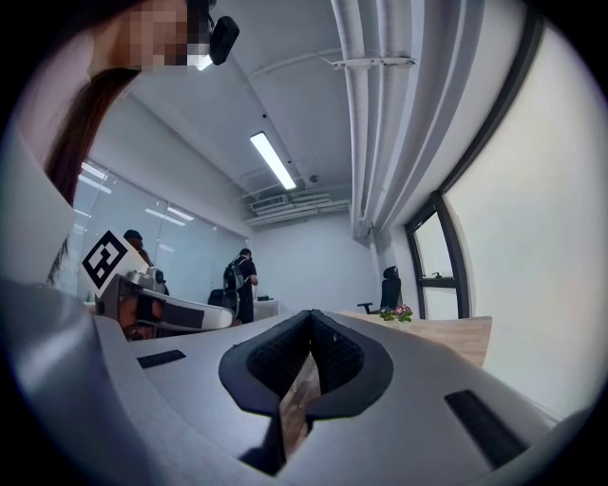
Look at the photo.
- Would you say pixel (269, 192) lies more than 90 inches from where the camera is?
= yes
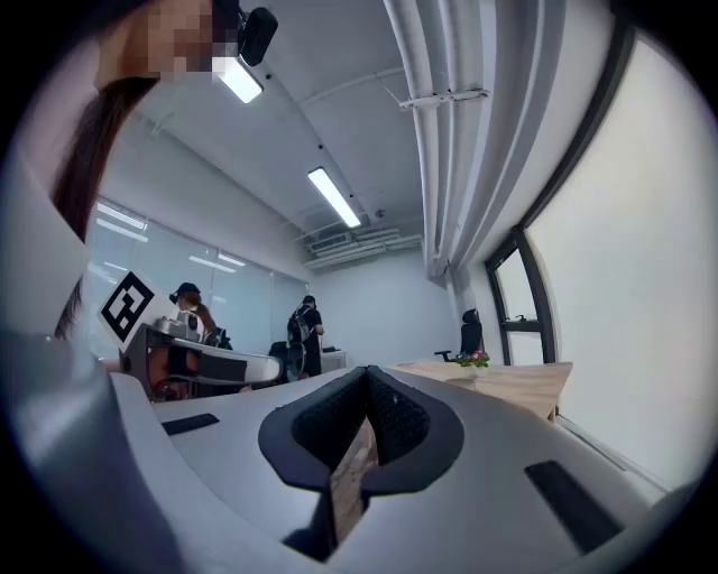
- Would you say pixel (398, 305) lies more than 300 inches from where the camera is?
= no
